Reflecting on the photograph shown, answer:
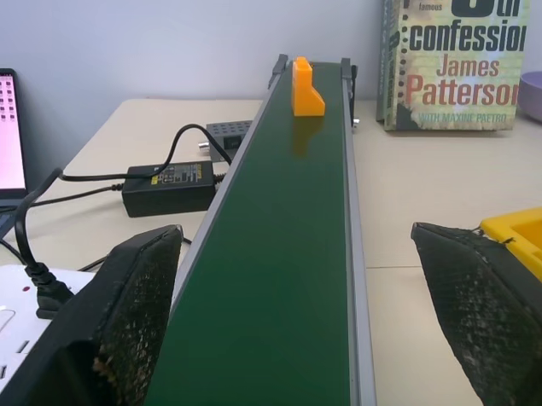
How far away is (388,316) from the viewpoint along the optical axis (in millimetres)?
240

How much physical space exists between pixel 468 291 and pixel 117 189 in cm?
34.3

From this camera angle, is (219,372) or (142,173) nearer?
(219,372)

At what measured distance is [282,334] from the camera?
148 mm

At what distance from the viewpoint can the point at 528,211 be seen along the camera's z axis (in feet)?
0.712

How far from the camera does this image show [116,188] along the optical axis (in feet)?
1.143

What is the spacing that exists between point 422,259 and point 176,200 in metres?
0.281

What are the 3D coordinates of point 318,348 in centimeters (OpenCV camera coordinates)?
(2.0, 6.2, 14.3)

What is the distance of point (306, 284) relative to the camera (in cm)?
17.2

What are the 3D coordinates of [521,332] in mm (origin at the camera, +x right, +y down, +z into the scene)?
(46, 24, 61)

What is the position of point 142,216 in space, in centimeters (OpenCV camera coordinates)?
(-13.2, 1.4, 34.5)

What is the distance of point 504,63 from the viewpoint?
45.4 cm

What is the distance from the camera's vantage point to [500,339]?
6.6 centimetres

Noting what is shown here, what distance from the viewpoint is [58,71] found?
613mm

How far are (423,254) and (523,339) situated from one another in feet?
0.122

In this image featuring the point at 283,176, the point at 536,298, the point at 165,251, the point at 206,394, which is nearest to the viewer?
the point at 536,298

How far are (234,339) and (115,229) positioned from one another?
0.232 m

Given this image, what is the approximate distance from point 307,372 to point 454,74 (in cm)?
47.0

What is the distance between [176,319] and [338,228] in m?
0.108

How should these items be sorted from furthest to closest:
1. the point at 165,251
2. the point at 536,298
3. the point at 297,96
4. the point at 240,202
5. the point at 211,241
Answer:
the point at 297,96, the point at 240,202, the point at 211,241, the point at 165,251, the point at 536,298

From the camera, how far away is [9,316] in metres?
0.222

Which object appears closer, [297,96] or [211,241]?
[211,241]

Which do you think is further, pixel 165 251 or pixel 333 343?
pixel 333 343
